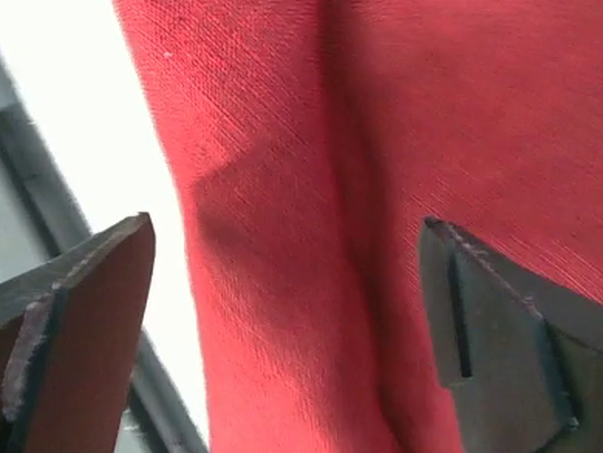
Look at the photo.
estimated depth of the cloth seen at x=461, y=31: 0.15 m
the cloth seen at x=461, y=31 horizontal side vs hand: Right
